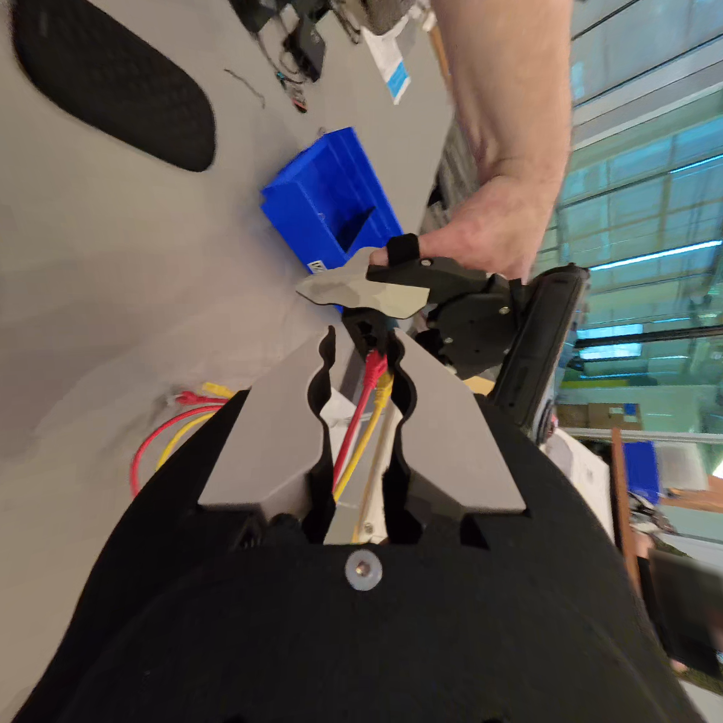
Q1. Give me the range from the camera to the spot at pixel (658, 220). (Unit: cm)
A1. Somewhere near 478.7 centimetres.

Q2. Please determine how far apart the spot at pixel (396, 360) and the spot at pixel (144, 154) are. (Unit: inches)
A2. About 17.2 inches apart.

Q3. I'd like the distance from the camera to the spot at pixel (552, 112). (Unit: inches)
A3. It's about 7.4 inches away.

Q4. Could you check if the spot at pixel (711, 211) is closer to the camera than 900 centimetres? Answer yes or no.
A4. Yes.

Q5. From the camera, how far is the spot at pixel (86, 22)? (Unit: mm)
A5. Maybe 312 millimetres.

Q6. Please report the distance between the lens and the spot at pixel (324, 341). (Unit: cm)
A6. Depth: 12.1 centimetres.

